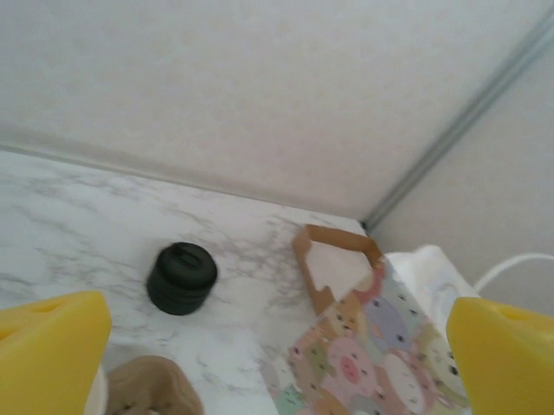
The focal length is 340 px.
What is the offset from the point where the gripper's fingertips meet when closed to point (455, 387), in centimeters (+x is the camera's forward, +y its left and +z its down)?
(16.5, -13.9, 11.2)

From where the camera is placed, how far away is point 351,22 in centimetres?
55.0

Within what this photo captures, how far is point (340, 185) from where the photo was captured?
847mm

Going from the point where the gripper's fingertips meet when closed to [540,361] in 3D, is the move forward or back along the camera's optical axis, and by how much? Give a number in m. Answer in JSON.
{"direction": "back", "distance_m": 0.033}

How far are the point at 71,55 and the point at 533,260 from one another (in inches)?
33.95

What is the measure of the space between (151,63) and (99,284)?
0.33 meters

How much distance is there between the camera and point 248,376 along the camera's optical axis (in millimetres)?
451

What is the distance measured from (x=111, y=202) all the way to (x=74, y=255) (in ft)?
0.40

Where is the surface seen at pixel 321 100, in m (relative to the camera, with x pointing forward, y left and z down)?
(0.646, -0.087, -0.201)

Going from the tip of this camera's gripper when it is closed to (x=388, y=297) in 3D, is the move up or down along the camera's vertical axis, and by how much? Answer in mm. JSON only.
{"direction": "down", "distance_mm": 54}

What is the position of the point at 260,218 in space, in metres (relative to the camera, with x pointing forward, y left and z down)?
(0.718, 0.033, 0.026)

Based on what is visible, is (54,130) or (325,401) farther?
(54,130)

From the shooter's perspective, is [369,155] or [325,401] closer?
[325,401]

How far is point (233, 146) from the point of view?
0.67m

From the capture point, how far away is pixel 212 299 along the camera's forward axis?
51.2 cm

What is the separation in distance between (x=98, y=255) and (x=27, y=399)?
450 millimetres

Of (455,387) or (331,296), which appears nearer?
(455,387)

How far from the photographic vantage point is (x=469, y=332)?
8.5 cm

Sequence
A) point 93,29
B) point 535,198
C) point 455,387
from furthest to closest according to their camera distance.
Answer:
point 535,198, point 93,29, point 455,387

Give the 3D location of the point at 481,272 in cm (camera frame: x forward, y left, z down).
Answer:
(71.7, -44.0, 14.3)

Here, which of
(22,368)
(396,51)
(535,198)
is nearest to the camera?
(22,368)

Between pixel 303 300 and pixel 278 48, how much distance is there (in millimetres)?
432

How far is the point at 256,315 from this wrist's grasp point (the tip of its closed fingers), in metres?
0.46

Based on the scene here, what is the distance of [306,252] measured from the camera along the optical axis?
65.4 centimetres

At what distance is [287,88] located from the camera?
0.61m

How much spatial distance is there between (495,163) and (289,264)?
1.636 ft

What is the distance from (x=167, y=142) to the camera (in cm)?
62.1
